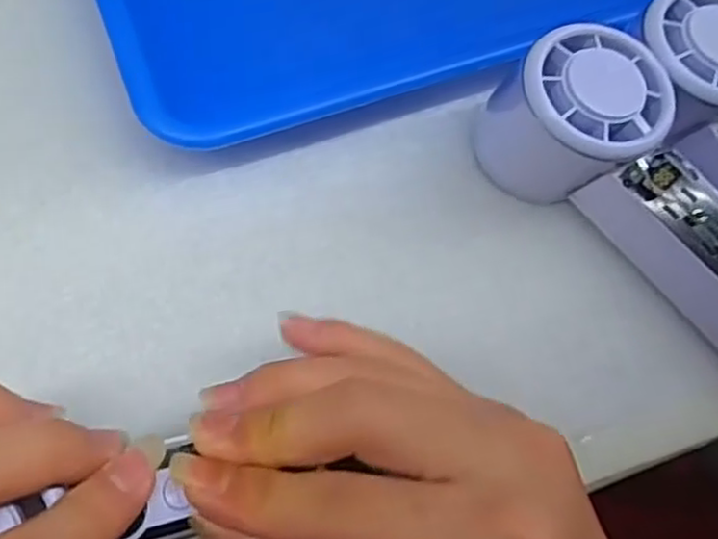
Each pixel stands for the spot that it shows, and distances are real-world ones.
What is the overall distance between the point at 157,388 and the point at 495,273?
0.145 meters

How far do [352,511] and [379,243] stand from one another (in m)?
0.129

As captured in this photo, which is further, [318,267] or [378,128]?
[378,128]

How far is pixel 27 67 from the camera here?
0.921ft

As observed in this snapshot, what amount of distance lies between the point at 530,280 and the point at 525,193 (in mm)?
39

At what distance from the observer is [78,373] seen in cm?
24.2

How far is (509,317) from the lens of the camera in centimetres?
29.3

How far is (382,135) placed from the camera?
1.021ft

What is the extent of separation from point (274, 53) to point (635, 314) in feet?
0.627

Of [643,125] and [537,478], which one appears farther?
[643,125]

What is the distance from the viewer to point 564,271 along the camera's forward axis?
0.993 ft

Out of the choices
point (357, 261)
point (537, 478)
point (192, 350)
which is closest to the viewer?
point (537, 478)

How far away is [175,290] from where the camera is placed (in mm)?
262

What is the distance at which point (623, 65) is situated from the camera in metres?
0.276

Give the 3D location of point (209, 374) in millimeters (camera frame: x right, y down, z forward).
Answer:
(-58, 40, 256)

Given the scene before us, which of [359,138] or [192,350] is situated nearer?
[192,350]

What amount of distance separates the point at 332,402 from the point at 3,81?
21.3 centimetres

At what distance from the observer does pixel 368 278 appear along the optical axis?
28.5 centimetres

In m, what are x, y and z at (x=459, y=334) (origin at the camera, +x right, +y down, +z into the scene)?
(0.038, 0.025, 0.287)

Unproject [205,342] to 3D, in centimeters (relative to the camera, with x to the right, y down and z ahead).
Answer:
(-6.0, 2.8, 25.9)

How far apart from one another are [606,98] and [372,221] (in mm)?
101

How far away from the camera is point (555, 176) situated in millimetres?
306

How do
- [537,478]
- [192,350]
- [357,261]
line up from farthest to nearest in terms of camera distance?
[357,261]
[192,350]
[537,478]
